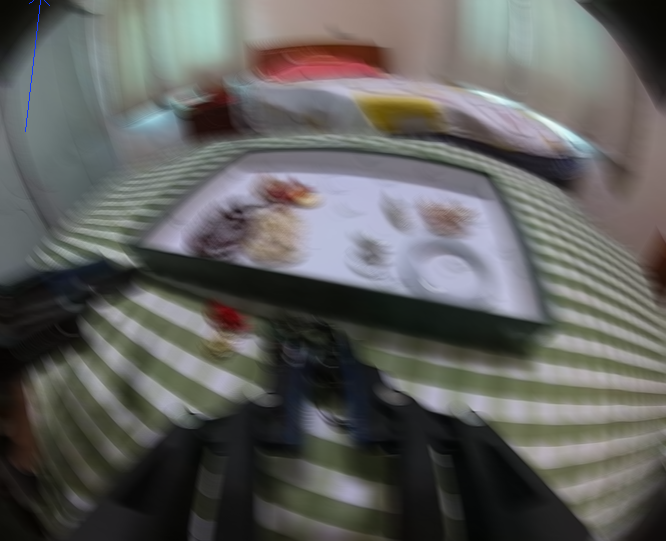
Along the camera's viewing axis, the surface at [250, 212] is twenty-four centimetres out.
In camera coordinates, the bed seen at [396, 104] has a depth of forty-three centimetres.
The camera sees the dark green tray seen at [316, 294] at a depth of fourteen centimetres.
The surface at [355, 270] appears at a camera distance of eighteen centimetres.
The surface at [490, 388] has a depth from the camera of twelve centimetres.
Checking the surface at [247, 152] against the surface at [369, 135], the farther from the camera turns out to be the surface at [369, 135].
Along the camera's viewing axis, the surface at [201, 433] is six centimetres out.
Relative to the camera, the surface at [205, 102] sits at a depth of one hundred forty-nine centimetres.
